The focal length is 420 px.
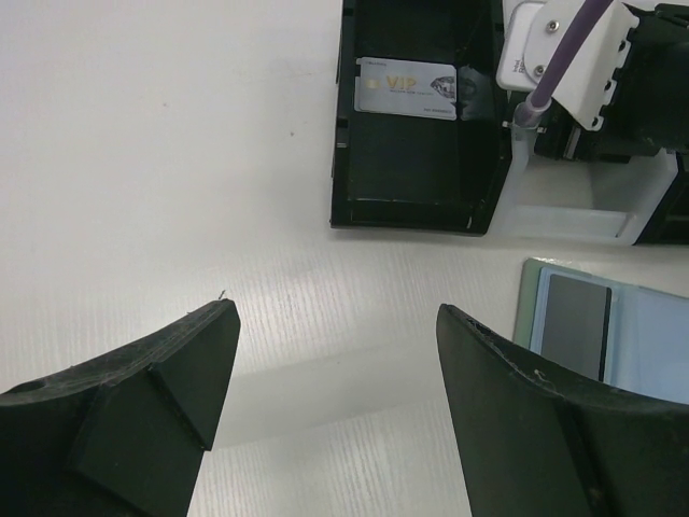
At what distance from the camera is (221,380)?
0.131 meters

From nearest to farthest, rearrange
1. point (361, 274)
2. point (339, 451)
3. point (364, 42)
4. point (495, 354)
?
point (495, 354)
point (339, 451)
point (361, 274)
point (364, 42)

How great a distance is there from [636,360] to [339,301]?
24.1 centimetres

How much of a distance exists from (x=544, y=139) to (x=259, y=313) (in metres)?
0.234

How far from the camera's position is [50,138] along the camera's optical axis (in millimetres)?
341

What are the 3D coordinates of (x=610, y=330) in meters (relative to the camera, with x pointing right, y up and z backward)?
(0.211, -0.054, -0.337)

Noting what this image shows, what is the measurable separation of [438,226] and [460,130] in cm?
10.9

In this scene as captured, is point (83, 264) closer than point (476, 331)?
No

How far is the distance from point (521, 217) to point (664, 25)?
0.136 meters

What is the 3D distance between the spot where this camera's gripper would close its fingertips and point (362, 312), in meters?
0.183

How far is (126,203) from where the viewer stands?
33.4 cm

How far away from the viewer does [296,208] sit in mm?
344

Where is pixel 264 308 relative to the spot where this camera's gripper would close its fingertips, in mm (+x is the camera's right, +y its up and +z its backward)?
(-61, -19, -175)

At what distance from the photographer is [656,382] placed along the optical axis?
12.94 inches

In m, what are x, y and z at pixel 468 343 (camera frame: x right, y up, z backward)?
(0.031, -0.021, -0.108)

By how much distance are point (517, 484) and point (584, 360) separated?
298mm

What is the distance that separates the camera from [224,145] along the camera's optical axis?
351 millimetres

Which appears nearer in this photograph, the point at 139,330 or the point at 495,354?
the point at 495,354

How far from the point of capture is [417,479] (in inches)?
12.06

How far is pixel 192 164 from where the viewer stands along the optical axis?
0.345m

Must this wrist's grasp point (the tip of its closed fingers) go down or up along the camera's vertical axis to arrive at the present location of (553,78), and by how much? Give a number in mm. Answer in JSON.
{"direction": "up", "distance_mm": 103}

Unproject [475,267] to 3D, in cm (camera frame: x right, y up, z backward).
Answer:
(10.3, -0.4, -34.5)

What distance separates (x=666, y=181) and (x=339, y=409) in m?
0.294

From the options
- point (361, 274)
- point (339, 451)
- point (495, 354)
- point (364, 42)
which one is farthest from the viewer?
point (364, 42)

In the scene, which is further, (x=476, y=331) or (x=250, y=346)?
(x=250, y=346)

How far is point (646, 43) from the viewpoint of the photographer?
0.220 m

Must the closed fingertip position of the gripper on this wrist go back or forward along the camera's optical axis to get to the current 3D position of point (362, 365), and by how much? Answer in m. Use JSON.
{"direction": "forward", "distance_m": 0.172}
